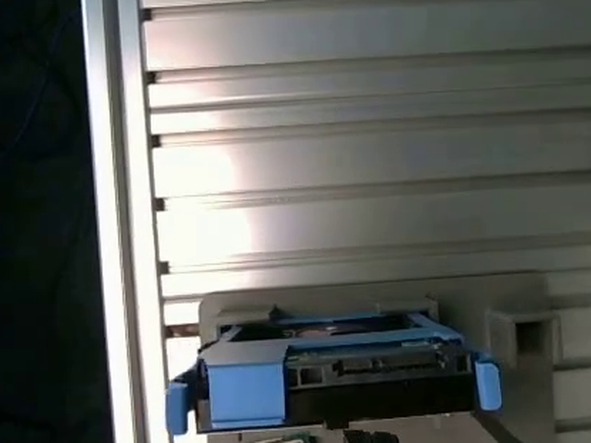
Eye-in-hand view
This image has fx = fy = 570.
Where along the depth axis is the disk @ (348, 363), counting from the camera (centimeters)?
19.9
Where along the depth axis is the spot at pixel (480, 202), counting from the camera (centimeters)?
35.1
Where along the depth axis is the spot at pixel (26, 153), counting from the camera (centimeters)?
119.1
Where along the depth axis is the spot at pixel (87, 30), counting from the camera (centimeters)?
36.2
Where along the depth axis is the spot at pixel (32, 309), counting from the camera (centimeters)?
117.7
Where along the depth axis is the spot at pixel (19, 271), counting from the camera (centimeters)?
118.0
